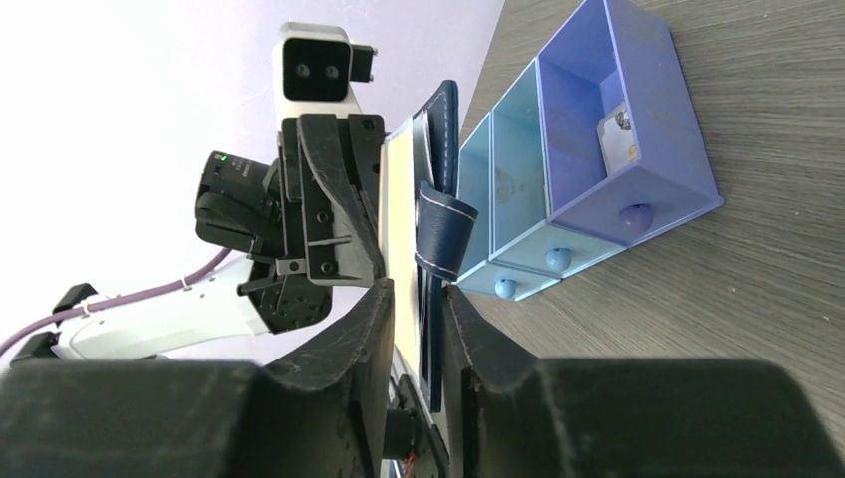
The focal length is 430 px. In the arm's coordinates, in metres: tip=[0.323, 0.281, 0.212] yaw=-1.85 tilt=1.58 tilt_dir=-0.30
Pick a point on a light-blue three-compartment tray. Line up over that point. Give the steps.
Light-blue three-compartment tray: at (598, 149)
Spot straight below the gripper: (416, 288)
Error right in the picture ≈ -0.021 m, after correcting for the viewing angle (in raw pixels, the point is right of the landing spot)
Error up in the picture ≈ 0.198 m
Picture right, in the arm's axes = (cos(yaw), sin(yaw)) = (cos(-1.85), sin(-1.85)) = (-0.276, -0.961)
Picture up, in the arm's axes = (-sin(yaw), cos(yaw)) = (0.961, -0.276)
Move = error right × picture right + error up × picture up = -0.021 × (-0.276, -0.961) + 0.198 × (0.961, -0.276) = (0.196, -0.034) m
Goal = tip + move = (0.323, 0.281) + (0.196, -0.034) = (0.519, 0.247) m
Distance to move = √(0.196² + (-0.034)²) = 0.199 m
Lined up before the move (within 0.02 m)? 0.199 ≥ 0.02, so no
